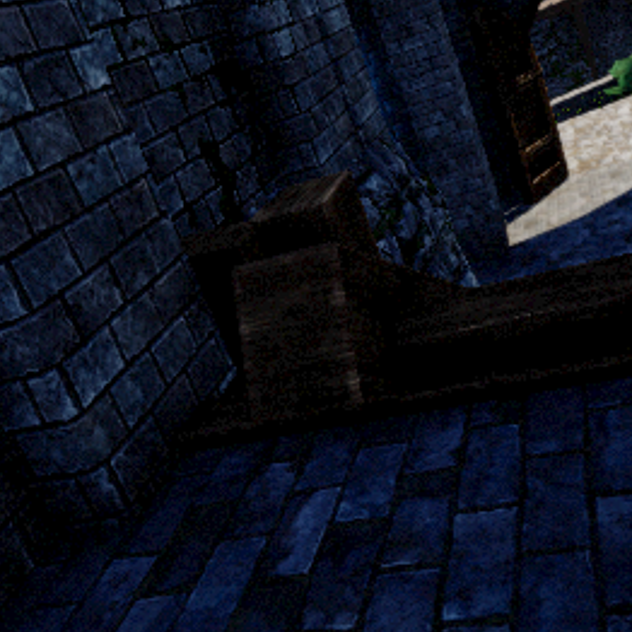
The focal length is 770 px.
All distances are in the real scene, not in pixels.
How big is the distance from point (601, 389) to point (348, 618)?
104 centimetres

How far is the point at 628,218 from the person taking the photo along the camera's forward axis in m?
11.2

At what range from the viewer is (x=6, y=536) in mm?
2640

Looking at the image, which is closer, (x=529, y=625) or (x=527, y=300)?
(x=529, y=625)

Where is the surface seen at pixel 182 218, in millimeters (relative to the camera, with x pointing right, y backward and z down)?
(-663, -3928, -519)

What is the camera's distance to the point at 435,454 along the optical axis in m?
2.43

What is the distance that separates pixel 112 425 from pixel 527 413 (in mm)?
1387

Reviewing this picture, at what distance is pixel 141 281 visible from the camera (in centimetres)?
303

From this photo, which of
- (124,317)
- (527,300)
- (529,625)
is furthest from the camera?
(124,317)

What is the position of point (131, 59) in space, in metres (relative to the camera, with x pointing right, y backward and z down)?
(-0.90, -3.76, -1.29)

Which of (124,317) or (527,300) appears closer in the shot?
(527,300)

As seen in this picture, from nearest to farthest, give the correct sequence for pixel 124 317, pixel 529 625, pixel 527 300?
pixel 529 625, pixel 527 300, pixel 124 317

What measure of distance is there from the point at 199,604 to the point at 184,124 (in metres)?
2.64

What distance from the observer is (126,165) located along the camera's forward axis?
3.07 m

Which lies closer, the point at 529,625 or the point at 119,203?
the point at 529,625

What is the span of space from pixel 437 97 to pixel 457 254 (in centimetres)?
493

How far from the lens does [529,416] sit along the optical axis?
7.95 ft

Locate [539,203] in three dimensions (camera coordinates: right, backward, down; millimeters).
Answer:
(3967, -13217, -2036)

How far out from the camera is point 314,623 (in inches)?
79.0

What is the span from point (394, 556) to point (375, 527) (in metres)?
0.15

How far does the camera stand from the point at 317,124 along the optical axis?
513cm

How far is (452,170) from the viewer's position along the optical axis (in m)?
11.3

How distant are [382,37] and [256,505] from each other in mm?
9412
